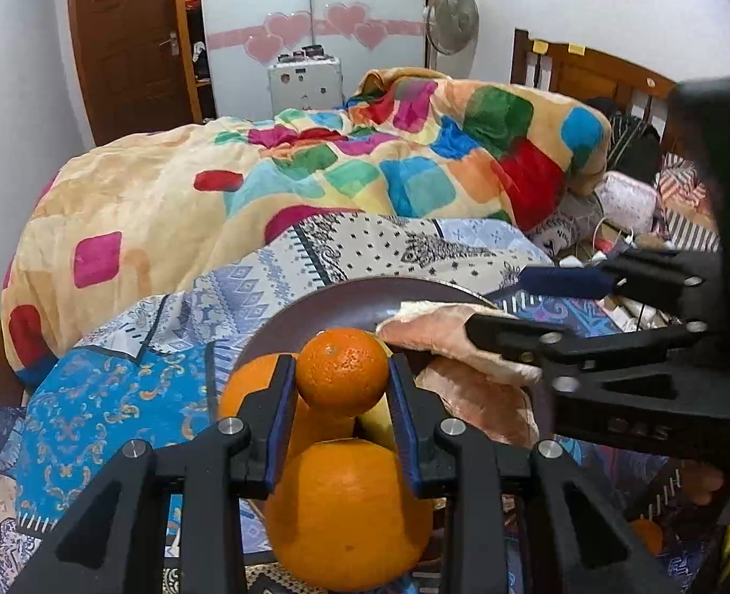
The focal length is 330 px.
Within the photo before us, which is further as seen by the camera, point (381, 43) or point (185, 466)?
point (381, 43)

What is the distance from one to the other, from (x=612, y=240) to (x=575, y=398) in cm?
86.3

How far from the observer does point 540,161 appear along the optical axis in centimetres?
49.3

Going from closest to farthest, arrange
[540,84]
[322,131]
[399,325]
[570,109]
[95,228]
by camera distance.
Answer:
[399,325] < [95,228] < [570,109] < [322,131] < [540,84]

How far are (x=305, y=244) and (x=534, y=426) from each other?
0.929 ft

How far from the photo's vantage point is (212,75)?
138.5 centimetres

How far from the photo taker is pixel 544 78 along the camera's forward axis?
3.597 feet

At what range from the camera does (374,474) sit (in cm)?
9.9

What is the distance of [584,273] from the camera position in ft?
0.48

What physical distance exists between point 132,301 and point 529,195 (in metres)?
0.64

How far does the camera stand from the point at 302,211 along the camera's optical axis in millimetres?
372

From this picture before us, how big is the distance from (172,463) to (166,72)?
8.443 feet

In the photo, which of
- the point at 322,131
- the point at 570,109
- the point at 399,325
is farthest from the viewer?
the point at 322,131

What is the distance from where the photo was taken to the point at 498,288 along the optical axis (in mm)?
258

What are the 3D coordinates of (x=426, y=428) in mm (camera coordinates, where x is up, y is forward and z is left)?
(-35, 81, -16)

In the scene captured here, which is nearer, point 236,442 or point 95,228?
point 236,442

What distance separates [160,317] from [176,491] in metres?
0.33

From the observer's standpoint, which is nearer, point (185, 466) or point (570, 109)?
point (185, 466)

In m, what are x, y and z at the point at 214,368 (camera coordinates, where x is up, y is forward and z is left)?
(-0.051, 0.209, 0.105)

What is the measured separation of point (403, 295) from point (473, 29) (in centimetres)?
186.0

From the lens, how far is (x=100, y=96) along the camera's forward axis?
1446 mm

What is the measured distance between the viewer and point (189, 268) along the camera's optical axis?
371 mm

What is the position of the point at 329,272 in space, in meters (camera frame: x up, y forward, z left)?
(0.025, 0.332, 0.035)
